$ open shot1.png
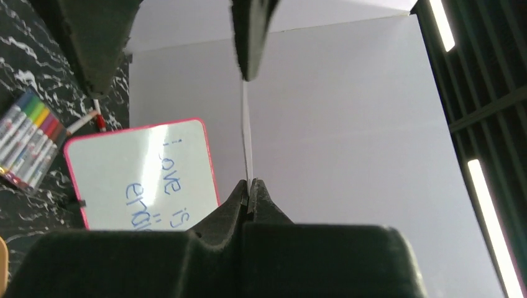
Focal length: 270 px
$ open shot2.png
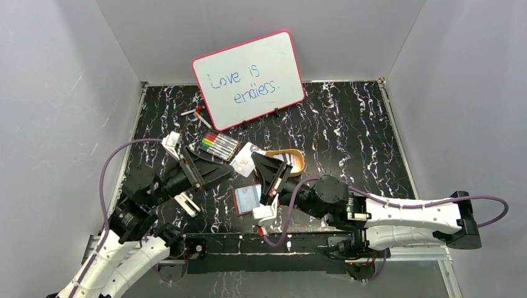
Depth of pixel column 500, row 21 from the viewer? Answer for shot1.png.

About 2546 mm

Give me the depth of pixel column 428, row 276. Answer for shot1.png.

About 740 mm

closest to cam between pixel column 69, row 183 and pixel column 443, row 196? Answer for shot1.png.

Pixel column 69, row 183

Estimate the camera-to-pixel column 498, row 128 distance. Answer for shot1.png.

About 2677 mm

